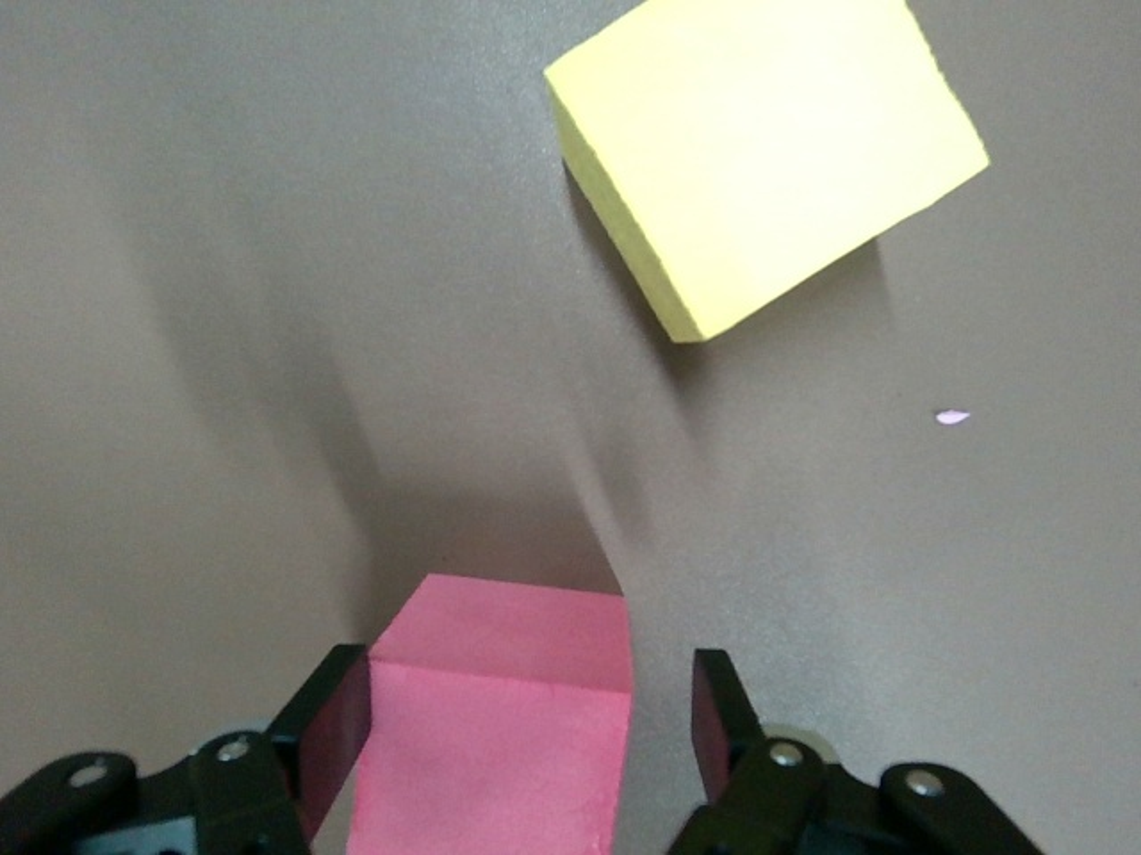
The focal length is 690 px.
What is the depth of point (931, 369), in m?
0.192
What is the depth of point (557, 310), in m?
0.195
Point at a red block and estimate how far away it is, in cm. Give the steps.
Pixel: (501, 711)
Opposite edges: (370, 711), (625, 740)
Size in the image = √((625 - 370)² + (740 - 711)²) = 257 px
True size ≈ 5.5 cm
Distance from the camera = focal length × true size / size in the image = 690 × 5.5 / 257 = 14.8 cm
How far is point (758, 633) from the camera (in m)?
0.205
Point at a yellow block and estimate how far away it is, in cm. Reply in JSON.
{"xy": [762, 157], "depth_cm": 13.0}
